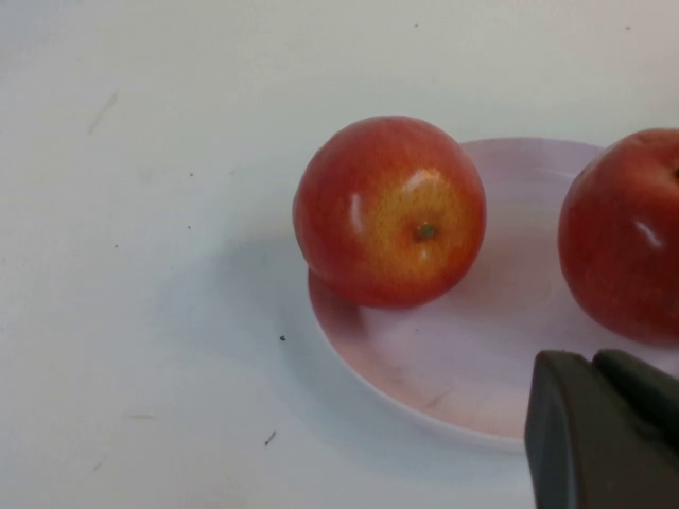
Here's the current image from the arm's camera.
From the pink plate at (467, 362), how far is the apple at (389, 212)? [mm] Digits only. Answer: 81
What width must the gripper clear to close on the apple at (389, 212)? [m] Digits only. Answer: 0.072
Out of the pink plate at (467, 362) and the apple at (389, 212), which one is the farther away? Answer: pink plate
